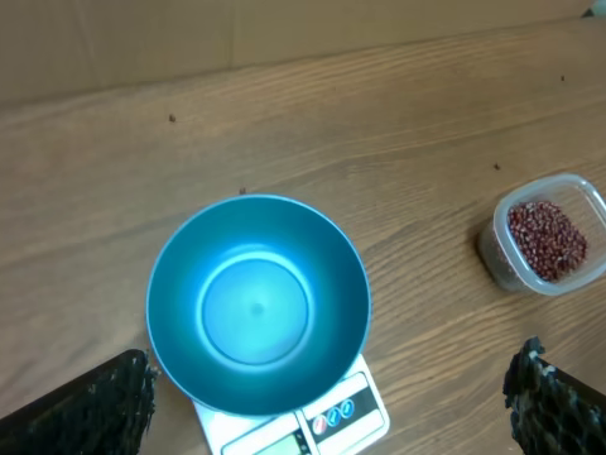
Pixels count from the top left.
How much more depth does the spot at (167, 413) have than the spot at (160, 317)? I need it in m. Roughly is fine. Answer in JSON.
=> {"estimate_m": 0.06}
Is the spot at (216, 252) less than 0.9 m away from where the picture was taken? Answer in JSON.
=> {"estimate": true}
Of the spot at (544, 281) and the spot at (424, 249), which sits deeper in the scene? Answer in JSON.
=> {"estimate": "spot at (424, 249)"}
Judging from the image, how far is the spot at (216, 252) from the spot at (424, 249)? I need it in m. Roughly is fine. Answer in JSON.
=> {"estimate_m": 0.24}
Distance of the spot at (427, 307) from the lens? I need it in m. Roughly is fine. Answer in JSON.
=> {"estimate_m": 0.44}
